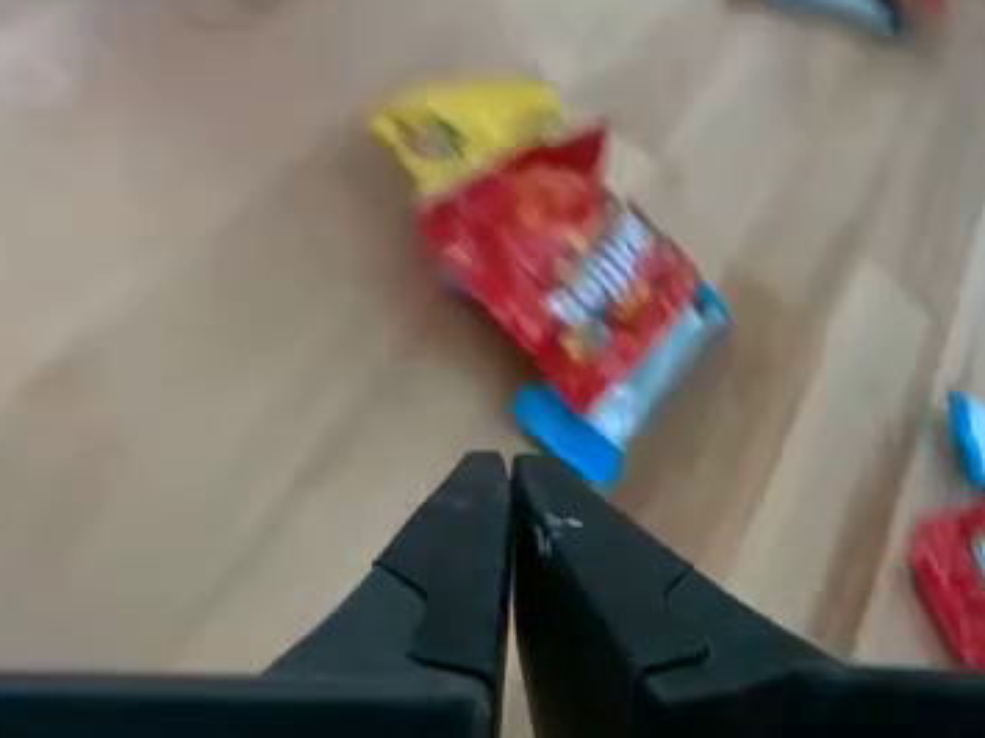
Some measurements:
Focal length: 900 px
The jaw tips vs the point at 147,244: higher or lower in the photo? lower
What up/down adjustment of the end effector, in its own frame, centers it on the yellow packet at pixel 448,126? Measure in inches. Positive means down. -1
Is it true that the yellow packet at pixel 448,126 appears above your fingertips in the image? yes
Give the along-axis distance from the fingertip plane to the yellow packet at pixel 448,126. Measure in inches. 7
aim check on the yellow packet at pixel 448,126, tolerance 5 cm yes
